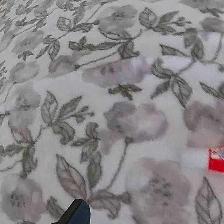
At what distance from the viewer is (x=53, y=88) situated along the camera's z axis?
0.853 ft

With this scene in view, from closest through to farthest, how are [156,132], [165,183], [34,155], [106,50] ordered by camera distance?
[165,183], [156,132], [34,155], [106,50]

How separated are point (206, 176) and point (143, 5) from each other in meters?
0.273

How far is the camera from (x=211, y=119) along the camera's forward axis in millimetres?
191

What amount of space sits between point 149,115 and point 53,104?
0.402 ft

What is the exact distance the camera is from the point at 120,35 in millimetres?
281

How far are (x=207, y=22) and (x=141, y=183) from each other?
234mm

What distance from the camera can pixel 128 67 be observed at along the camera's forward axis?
0.235m

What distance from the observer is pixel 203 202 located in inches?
6.34

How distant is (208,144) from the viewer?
0.183 meters

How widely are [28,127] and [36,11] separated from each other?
0.937 feet

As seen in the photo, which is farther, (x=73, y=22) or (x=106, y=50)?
(x=73, y=22)

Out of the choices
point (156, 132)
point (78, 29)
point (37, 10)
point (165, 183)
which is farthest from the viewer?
point (37, 10)

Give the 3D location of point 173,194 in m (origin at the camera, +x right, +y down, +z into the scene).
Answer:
(0.055, 0.075, 0.173)

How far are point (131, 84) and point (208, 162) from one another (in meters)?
0.124

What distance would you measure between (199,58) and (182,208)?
0.164 metres

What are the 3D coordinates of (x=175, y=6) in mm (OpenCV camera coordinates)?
(86, -170, 285)

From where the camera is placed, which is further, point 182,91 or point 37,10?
point 37,10

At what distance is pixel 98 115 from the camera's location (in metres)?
0.232

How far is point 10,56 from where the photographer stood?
348 millimetres

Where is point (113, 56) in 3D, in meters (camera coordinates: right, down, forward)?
(0.000, -0.073, 0.266)

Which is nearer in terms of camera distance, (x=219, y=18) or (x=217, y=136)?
(x=217, y=136)

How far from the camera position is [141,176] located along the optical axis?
7.45 inches
